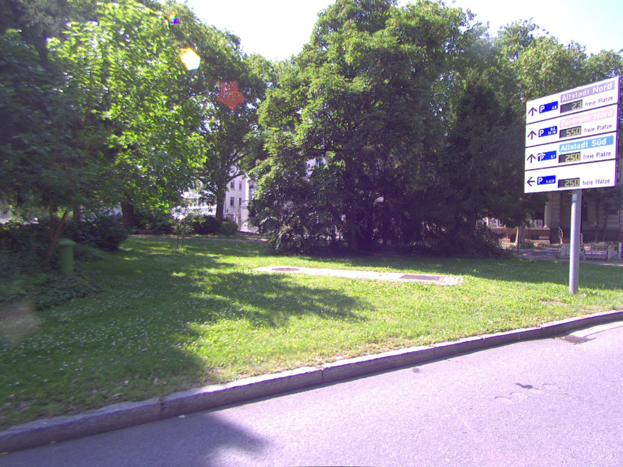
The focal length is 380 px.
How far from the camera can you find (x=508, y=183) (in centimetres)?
1806

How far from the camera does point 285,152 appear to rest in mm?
15811

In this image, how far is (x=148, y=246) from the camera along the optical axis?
715 inches

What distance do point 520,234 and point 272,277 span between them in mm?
37751

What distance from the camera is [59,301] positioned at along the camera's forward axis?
6.16 m

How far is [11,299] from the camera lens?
18.1ft

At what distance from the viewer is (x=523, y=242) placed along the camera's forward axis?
126 ft

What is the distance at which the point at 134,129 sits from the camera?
9.22m

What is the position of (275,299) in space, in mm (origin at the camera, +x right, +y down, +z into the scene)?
(-609, 1078, 6617)

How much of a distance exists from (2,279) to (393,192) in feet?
57.1

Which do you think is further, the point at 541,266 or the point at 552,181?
the point at 541,266

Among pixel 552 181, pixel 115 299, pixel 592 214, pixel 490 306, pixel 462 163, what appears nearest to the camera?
pixel 115 299

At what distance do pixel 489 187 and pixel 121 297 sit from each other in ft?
52.2

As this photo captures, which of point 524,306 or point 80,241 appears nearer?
point 524,306

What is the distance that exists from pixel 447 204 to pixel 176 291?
41.8 feet

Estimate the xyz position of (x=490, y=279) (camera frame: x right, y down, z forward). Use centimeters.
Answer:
(482, 118, 1002)

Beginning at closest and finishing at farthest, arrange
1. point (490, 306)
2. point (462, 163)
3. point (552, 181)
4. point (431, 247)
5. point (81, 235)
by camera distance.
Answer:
1. point (490, 306)
2. point (552, 181)
3. point (81, 235)
4. point (462, 163)
5. point (431, 247)

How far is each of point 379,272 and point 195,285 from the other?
16.5ft

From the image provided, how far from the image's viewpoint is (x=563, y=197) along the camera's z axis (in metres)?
44.6

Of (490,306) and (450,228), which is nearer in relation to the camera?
(490,306)

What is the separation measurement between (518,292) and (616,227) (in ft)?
165

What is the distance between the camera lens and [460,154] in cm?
1747

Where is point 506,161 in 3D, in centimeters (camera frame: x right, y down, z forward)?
(1000, -354, 1902)
